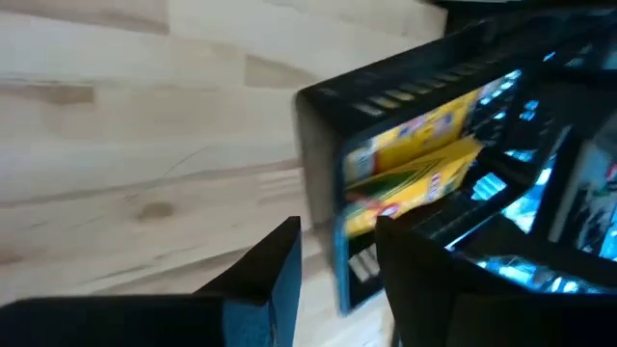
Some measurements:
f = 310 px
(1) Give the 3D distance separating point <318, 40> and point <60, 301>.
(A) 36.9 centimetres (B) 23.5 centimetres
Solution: A
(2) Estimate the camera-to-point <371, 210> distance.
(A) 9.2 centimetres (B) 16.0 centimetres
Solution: B
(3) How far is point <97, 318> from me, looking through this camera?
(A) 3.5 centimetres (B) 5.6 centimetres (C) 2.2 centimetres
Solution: A
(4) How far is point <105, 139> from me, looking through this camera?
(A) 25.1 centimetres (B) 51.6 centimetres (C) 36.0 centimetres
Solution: A
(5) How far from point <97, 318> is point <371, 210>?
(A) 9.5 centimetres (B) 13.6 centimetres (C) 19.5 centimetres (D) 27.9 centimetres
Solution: B
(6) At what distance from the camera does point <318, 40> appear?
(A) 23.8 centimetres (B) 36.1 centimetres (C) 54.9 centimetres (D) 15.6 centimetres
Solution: B
